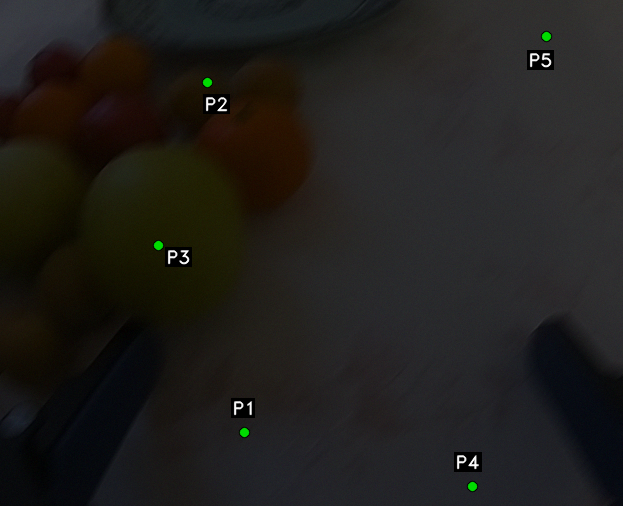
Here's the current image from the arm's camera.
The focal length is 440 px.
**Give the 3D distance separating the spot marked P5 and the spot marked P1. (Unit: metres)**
about 0.224 meters

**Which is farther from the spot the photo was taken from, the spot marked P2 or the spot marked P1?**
the spot marked P2

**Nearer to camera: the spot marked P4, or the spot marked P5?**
the spot marked P4

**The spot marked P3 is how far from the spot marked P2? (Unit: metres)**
about 0.082 meters

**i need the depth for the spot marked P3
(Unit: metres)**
about 0.093 meters

